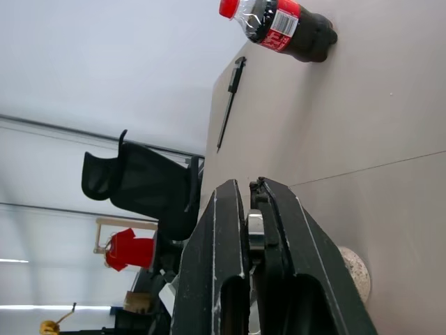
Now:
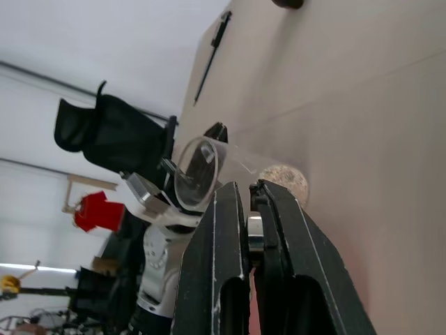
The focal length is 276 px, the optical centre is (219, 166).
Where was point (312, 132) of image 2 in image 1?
[363, 209]
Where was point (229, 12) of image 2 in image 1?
[243, 57]
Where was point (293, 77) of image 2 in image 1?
[328, 139]
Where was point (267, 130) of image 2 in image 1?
[307, 195]
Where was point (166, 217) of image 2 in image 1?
hidden
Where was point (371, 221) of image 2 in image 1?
out of view
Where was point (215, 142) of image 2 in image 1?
hidden
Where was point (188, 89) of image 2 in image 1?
[209, 134]
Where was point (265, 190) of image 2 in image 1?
on the gripper
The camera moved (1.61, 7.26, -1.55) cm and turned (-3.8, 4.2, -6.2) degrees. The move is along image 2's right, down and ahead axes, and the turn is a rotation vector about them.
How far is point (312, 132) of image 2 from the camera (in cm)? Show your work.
In image 1: (363, 209)
Lens distortion: small
Without the rotation = (363, 209) rotated by (3.8, -4.2, 6.2) degrees = (333, 203)
Parallax in y = 203 − 132 = 71 px
Pixels from centre = 203 − 166 = 37 px
Depth = (focal length × move down − pixels from centre × move ahead) ÷ parallax = (276 × 7.26 − 37 × (-1.55)) ÷ 71 = (2003.76 − (-57.35)) ÷ 71 = 2061.11 ÷ 71 = 29.0 cm
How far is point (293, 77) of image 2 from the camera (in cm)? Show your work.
In image 1: (328, 139)
Lens distortion: small
Without the rotation = (328, 139) rotated by (3.8, -4.2, 6.2) degrees = (309, 132)
Parallax in y = 132 − 77 = 55 px
Pixels from centre = 132 − 166 = -34 px
Depth = (focal length × move down − pixels from centre × move ahead) ÷ parallax = (276 × 7.26 − (-34) × (-1.55)) ÷ 55 = (2003.76 − 52.7) ÷ 55 = 1951.06 ÷ 55 = 35.5 cm
